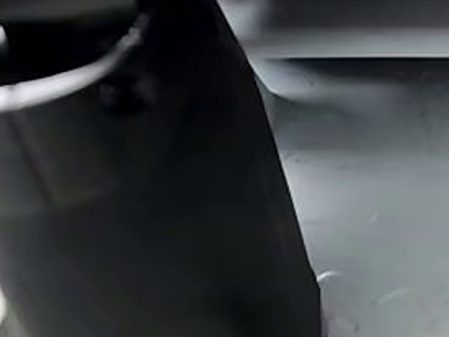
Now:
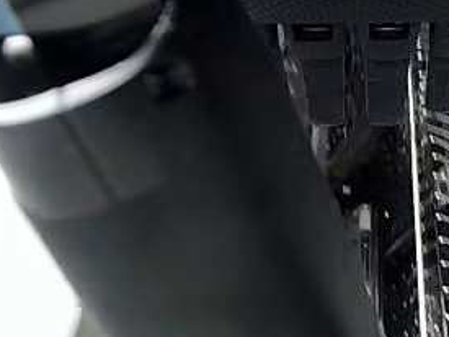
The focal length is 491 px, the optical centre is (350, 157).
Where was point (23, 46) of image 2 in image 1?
on the gripper
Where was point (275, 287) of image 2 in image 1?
on the gripper
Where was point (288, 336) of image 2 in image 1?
on the gripper
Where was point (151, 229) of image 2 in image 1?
on the gripper
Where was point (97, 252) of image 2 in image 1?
on the gripper
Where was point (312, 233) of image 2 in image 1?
on the gripper
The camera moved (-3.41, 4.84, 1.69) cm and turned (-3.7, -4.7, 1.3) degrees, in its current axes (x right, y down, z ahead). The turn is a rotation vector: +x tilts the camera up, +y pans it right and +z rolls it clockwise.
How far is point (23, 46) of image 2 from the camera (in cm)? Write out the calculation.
In image 1: it moves with the camera, so can't triangulate
Depth by eye ≈ 5.1 cm
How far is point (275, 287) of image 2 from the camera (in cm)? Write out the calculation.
In image 1: it moves with the camera, so can't triangulate
Depth by eye ≈ 6.2 cm
